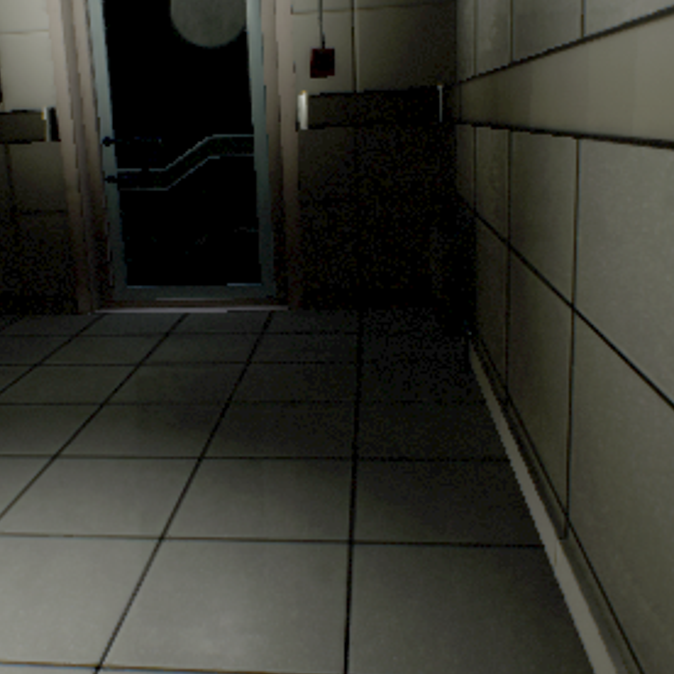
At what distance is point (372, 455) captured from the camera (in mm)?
2566

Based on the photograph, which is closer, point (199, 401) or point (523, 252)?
point (523, 252)

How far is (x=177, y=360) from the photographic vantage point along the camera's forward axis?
3.59 metres

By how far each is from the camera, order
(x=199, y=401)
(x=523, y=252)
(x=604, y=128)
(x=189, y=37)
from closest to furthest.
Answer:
(x=604, y=128) → (x=523, y=252) → (x=199, y=401) → (x=189, y=37)

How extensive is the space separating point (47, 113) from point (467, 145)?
2330 mm

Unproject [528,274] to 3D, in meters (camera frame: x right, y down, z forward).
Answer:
(0.52, -0.18, 2.21)

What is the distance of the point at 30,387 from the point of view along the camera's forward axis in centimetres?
327

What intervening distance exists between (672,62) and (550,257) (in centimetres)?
95

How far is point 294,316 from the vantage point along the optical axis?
14.2 feet

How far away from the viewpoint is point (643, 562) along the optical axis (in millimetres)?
1350

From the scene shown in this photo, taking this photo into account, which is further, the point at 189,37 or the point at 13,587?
the point at 189,37

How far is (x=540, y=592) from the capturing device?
186 centimetres

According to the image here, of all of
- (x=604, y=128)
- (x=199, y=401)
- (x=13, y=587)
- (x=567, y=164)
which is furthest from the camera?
(x=199, y=401)

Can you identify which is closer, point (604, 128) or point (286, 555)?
point (604, 128)

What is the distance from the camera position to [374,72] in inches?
161

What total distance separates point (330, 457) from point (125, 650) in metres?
1.03

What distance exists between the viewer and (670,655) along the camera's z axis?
1247 millimetres

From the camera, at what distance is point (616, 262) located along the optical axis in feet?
4.66

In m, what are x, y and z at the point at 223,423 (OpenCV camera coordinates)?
(-0.42, 0.31, 2.84)

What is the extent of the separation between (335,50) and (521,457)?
2624 millimetres

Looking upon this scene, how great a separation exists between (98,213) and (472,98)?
8.13ft

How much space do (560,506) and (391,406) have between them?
110 cm

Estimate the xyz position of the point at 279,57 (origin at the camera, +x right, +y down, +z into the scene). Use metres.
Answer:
(-0.31, -1.50, 4.07)
